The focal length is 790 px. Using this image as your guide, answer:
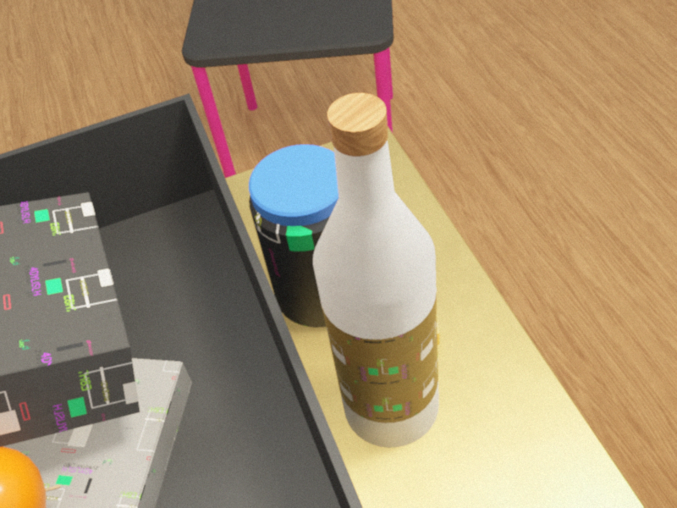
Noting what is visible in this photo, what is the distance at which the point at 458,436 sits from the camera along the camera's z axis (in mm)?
606

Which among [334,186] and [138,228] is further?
[138,228]

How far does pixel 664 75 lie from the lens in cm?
210.3

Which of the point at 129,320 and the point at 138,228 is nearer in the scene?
the point at 129,320

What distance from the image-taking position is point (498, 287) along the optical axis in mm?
1717

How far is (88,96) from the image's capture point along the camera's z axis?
2323 mm

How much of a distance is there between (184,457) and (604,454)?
1.049ft

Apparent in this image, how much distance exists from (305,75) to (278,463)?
70.93 inches

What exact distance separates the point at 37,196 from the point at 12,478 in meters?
0.307

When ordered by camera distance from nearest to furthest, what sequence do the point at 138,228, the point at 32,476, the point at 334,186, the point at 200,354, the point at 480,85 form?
the point at 32,476
the point at 334,186
the point at 200,354
the point at 138,228
the point at 480,85

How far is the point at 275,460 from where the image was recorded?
0.607 metres

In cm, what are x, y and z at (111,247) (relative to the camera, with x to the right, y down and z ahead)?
(-22.2, -0.6, 77.1)

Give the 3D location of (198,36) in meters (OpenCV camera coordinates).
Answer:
(-0.293, -0.454, 1.647)

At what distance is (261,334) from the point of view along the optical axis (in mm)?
685

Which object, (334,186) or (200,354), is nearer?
(334,186)

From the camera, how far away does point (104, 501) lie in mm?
565

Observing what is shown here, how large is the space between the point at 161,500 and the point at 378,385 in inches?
7.79

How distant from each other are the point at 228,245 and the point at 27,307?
234 millimetres

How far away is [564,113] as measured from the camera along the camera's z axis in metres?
2.050

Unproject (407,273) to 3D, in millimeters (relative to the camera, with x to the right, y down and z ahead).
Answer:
(40, 11, 461)

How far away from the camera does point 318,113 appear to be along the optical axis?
7.082ft

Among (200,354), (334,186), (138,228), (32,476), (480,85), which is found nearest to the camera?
(32,476)

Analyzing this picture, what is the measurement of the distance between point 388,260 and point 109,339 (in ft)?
0.682
